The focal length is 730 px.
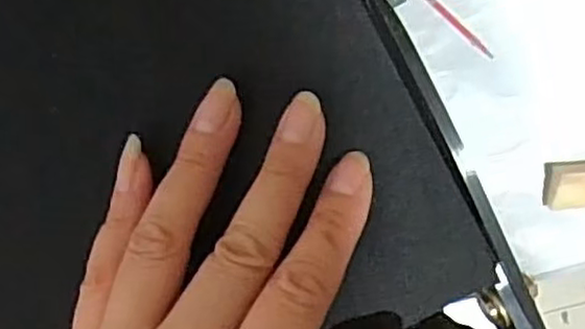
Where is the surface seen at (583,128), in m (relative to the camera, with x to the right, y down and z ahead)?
(0.227, -0.028, 0.567)

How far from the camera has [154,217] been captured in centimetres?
20.7

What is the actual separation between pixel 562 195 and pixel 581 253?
0.048 metres

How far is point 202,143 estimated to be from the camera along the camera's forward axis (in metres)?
0.217

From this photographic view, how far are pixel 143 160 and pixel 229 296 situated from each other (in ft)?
0.162

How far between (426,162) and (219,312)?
0.261 feet

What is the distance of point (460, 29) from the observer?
0.551 metres

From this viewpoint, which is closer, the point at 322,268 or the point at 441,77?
the point at 322,268

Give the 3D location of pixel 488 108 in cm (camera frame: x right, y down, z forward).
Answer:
(14.9, -4.3, 55.4)

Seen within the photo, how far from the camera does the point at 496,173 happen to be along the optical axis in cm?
55.4

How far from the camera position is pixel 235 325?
198 mm

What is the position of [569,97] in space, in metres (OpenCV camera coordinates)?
(0.214, -0.052, 0.560)

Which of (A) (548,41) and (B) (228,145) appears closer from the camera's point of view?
(B) (228,145)

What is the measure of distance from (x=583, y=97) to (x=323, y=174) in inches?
15.91

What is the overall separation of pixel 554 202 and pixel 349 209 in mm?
377

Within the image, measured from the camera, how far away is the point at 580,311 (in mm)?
1273

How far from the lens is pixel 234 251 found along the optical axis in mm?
206

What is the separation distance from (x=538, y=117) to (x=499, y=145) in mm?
38

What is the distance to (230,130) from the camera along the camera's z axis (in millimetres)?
221

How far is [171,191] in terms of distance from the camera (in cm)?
21.0

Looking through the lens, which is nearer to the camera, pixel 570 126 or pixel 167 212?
pixel 167 212
